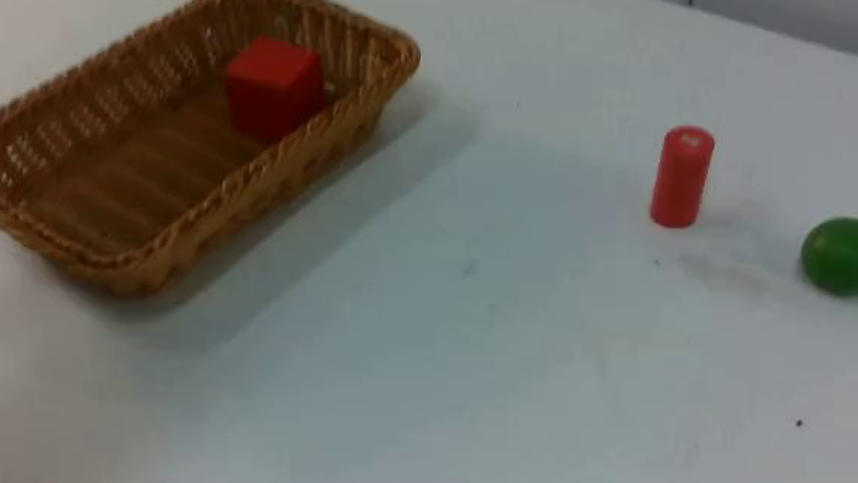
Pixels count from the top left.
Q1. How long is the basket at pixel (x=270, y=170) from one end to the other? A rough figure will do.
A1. 294 millimetres

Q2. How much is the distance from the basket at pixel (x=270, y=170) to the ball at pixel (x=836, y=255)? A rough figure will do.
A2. 329 millimetres

